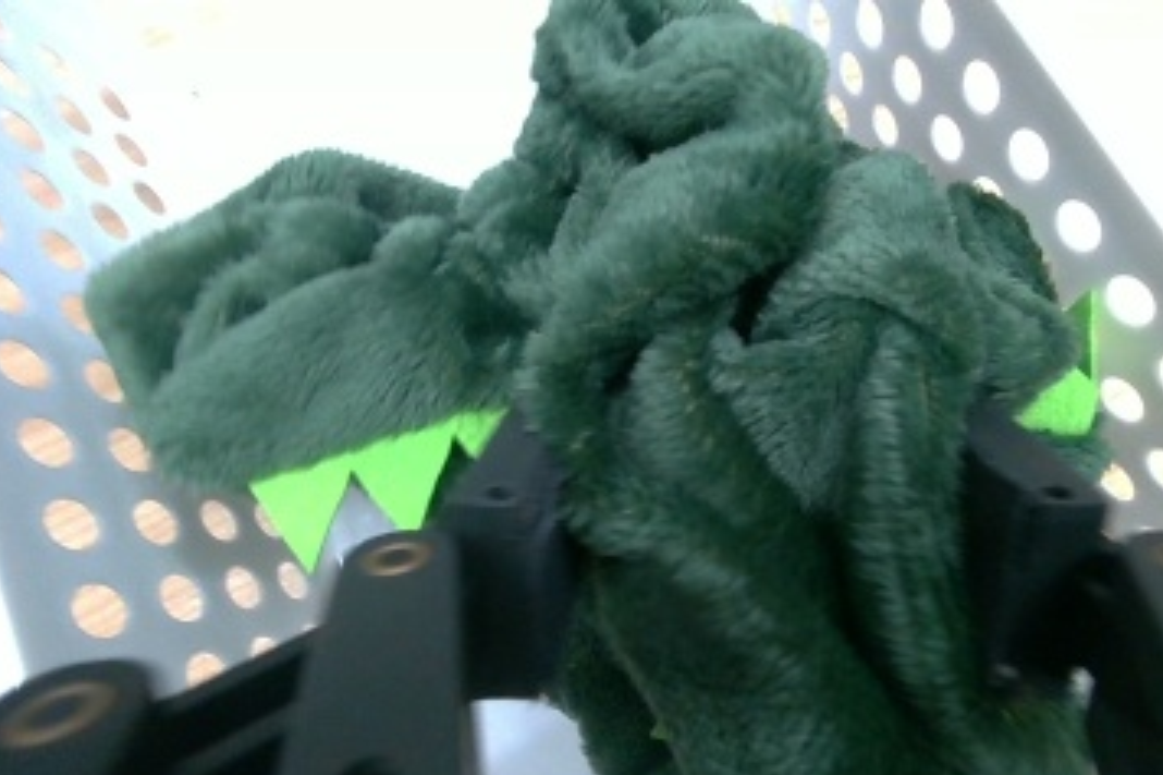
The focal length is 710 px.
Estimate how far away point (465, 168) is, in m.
0.180
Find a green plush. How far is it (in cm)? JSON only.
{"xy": [710, 282], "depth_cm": 8.3}
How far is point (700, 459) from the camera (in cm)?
8.1
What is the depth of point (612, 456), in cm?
8.4
